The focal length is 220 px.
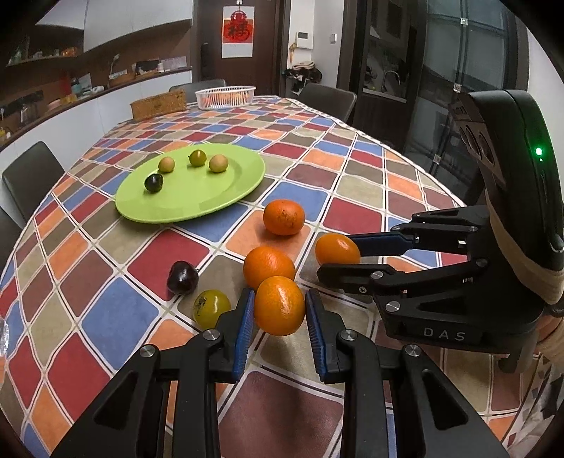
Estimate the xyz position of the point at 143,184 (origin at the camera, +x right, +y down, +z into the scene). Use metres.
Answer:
(-0.205, -0.083, 0.274)

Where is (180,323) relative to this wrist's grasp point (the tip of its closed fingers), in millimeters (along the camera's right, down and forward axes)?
(-76, 30, 15)

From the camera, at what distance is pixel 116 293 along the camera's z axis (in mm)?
155

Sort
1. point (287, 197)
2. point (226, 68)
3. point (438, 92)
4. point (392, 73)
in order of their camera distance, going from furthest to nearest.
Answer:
point (392, 73) → point (226, 68) → point (438, 92) → point (287, 197)

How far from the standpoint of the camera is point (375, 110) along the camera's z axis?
1.800m

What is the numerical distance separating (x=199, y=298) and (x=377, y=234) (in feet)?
0.454

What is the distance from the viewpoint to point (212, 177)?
0.295 m

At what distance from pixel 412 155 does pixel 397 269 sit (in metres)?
1.436

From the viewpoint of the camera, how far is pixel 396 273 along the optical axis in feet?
0.357

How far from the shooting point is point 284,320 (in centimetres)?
11.2

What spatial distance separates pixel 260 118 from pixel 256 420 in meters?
0.687

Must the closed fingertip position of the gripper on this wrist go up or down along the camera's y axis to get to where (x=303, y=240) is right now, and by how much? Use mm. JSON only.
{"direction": "up", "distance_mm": 34}

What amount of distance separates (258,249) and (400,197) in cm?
25.6

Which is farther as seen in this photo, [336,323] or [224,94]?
[224,94]

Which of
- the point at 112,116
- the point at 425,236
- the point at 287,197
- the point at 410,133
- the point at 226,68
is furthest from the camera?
the point at 226,68

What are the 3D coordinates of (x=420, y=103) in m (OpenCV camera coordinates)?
(0.912, -0.886, 0.976)

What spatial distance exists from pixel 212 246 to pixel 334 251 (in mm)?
116

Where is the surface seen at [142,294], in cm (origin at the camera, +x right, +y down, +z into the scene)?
(-12.0, 4.8, 15.9)

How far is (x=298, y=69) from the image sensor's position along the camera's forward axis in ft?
5.437

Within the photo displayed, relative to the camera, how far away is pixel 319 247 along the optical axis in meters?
0.161

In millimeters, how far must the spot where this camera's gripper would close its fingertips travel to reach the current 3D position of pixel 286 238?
93

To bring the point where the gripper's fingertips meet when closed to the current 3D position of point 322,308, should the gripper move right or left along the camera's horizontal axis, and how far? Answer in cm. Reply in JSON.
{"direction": "right", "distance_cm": 2.1}

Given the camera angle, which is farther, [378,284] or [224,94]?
[224,94]

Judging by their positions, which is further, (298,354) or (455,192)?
(455,192)

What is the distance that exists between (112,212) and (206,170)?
0.159 m

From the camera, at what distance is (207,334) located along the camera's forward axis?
78 mm

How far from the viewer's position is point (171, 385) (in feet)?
0.369
